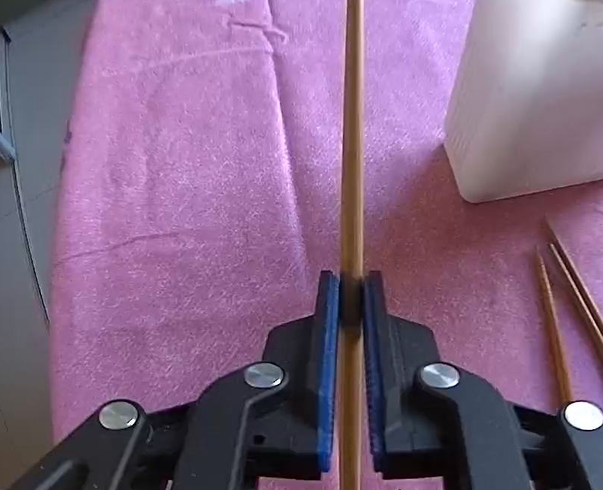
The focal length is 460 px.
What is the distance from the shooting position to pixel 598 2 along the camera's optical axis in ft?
0.354

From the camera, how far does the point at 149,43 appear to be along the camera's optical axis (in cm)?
32.4

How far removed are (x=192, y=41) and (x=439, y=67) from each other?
185 millimetres

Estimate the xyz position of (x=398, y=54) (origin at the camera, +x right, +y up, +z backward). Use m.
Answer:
(0.067, 0.133, -0.301)

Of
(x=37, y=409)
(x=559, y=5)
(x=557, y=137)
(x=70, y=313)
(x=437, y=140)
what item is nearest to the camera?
(x=559, y=5)

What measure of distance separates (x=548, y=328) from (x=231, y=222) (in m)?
0.187

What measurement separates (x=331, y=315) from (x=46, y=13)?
1825 mm

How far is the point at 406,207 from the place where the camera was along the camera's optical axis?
0.843 feet

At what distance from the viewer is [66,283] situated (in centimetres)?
25.2

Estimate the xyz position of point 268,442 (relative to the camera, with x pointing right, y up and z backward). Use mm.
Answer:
(-6, -34, -74)

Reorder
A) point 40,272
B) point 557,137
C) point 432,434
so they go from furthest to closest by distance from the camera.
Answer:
point 40,272 > point 557,137 > point 432,434

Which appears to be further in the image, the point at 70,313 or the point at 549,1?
the point at 70,313

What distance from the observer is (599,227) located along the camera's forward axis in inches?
9.50

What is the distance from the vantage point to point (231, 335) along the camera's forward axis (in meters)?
0.237

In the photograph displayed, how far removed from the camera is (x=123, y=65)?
0.316 metres

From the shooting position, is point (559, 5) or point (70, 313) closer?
point (559, 5)

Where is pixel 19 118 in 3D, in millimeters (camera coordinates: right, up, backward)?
(-912, 361, -1242)

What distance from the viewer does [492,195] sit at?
24.3 centimetres

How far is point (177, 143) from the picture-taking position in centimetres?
28.5

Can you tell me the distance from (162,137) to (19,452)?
102.2 cm

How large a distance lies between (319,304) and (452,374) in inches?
1.55

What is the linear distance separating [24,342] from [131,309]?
3.173 ft

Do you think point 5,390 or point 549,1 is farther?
point 5,390
